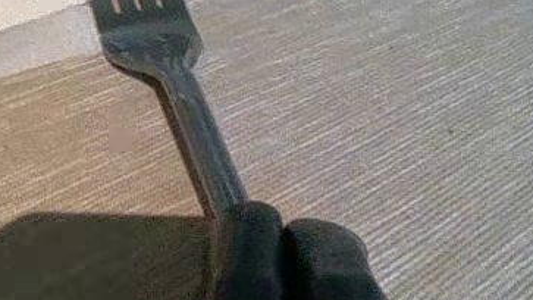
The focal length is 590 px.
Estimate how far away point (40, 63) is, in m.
0.150
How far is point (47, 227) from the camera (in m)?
0.118
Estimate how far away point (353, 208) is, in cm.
12.3
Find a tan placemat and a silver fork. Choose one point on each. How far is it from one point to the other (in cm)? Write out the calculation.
Tan placemat: at (436, 84), depth ~ 14.8 cm
Silver fork: at (149, 37), depth ~ 15.5 cm
Difference in the image plane ~ 7.4 cm
Depth difference = 15.5 - 14.8 = 0.7 cm
Distance = sqrt(difference in the image plane**2 + depth difference**2) = sqrt(7.4**2 + 0.7**2) = 7.4 cm
